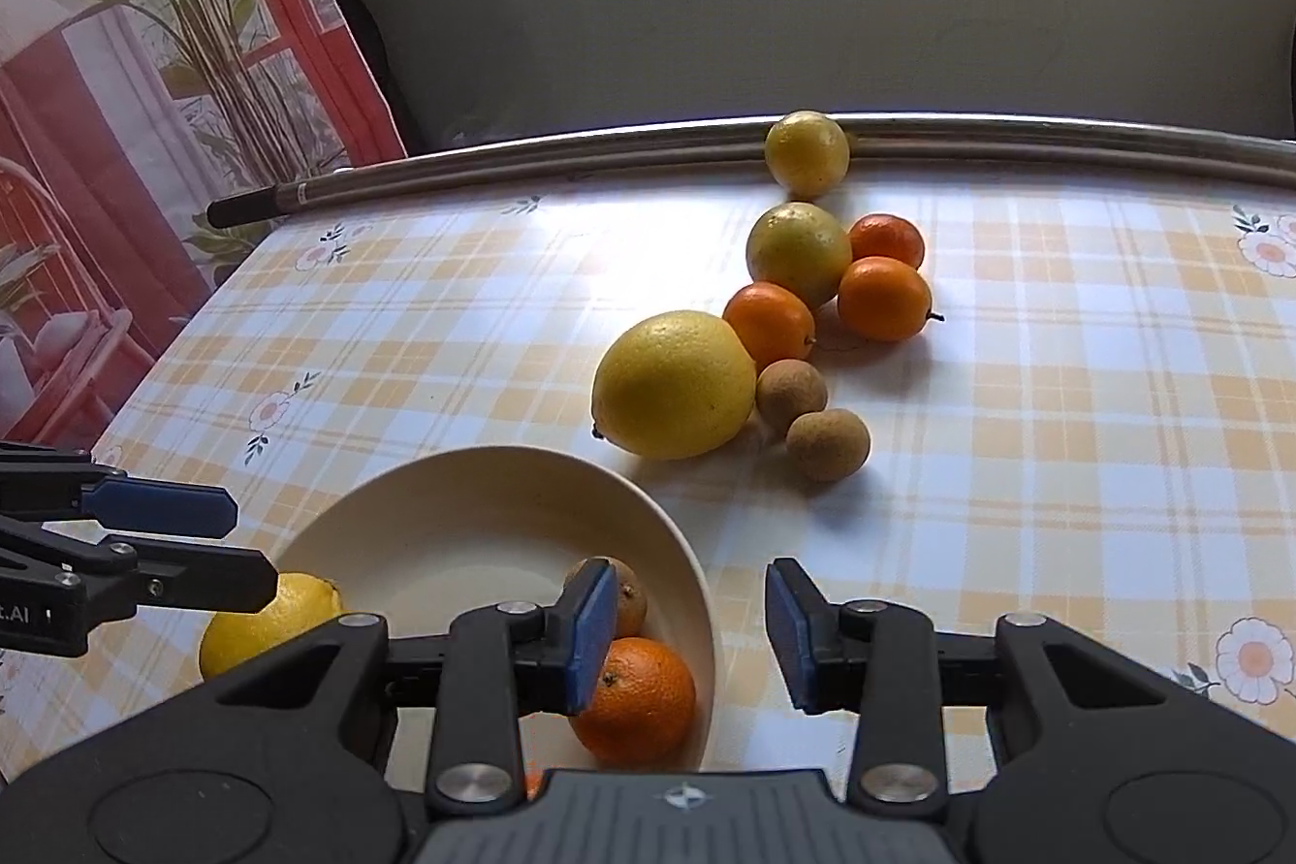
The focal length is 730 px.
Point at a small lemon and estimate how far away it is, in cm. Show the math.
Location: (805, 151)
Edge pixels: (782, 116), (833, 189)
Apparent size = sqrt((833 - 782)^2 + (189 - 116)^2) = 89 px
Actual size ≈ 4.8 cm
Depth = focal length * actual size / apparent size = 730 * 4.8 / 89 = 39.4 cm
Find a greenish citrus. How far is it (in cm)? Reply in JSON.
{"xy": [798, 252], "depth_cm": 29.9}
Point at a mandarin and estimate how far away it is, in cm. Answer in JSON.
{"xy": [638, 698], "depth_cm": 18.6}
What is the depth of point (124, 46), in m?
0.603
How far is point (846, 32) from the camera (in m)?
1.258
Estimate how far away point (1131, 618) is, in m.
0.192
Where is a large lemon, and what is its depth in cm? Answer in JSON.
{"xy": [675, 382], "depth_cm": 25.1}
